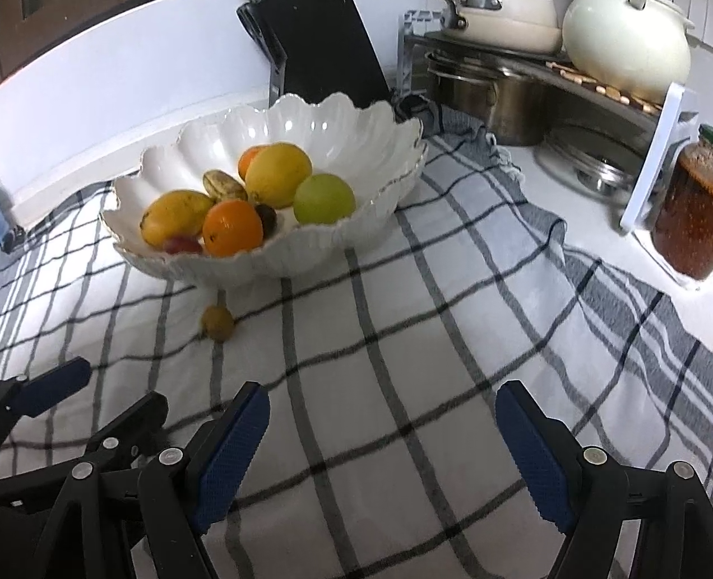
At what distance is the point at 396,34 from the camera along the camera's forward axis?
0.439 metres

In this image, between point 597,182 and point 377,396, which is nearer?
point 377,396

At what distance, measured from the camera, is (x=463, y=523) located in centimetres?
13.5

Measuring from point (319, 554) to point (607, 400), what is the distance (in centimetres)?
18.7

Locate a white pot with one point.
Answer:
[626, 38]

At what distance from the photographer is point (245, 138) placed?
14.13 inches

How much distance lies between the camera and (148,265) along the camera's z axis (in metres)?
0.194

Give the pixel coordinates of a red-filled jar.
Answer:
(705, 217)

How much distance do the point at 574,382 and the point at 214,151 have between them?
40.6 cm

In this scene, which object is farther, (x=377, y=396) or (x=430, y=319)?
(x=430, y=319)

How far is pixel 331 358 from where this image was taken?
0.207 metres

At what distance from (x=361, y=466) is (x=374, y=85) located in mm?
443

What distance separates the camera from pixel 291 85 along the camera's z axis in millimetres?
367

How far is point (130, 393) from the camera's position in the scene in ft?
0.627

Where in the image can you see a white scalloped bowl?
(198, 265)

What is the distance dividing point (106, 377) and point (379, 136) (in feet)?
1.048

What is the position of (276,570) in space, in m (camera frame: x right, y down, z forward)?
(-0.042, 0.135, 0.123)

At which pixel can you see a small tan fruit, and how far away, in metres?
[217,322], 0.210 metres

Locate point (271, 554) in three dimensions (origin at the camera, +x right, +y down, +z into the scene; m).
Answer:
(-0.045, 0.129, 0.129)

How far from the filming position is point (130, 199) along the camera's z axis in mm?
262

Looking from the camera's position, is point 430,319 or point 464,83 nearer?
point 430,319
